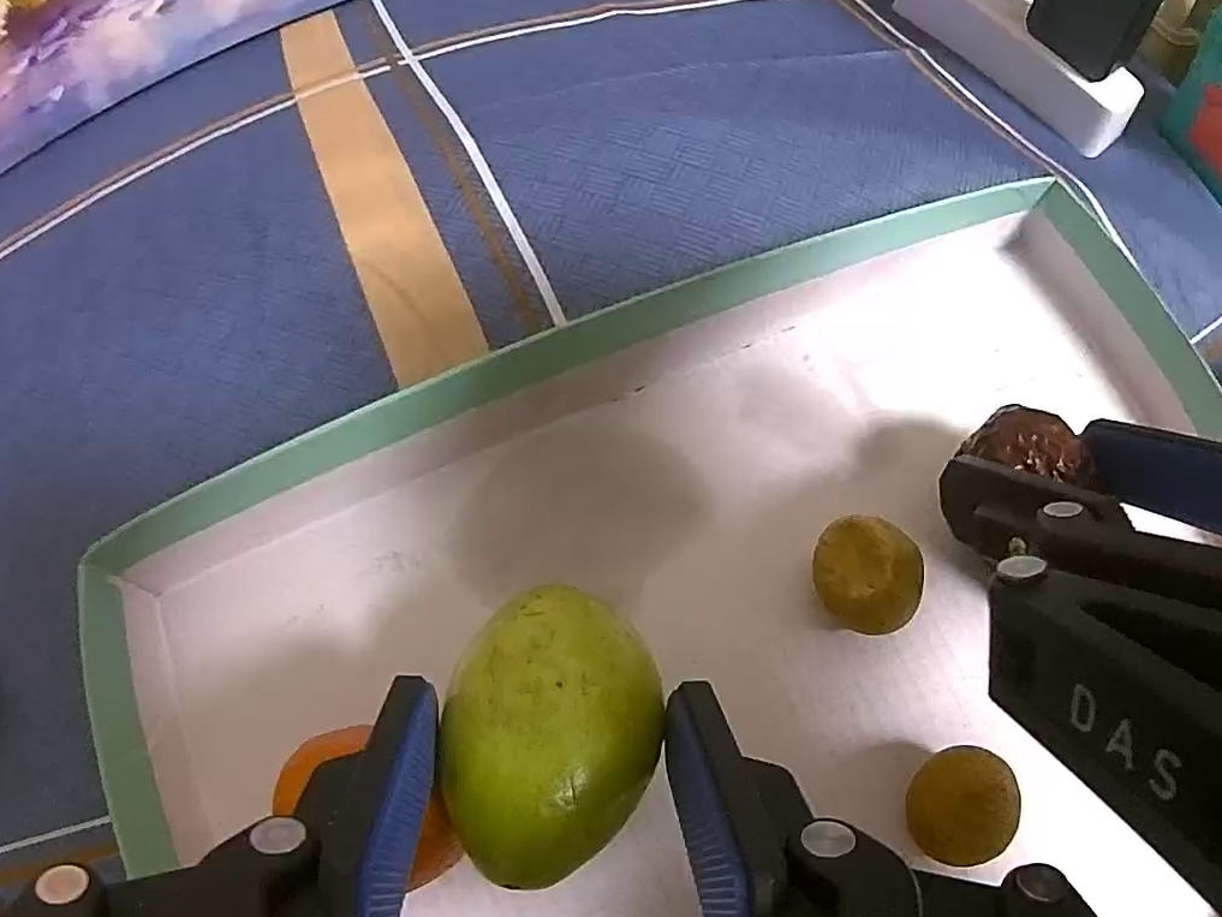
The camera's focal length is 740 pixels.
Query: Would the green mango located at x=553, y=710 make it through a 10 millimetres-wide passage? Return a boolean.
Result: false
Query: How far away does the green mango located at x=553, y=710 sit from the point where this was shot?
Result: ~104 millimetres
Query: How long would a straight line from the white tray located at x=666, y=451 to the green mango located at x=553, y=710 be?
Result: ~86 millimetres
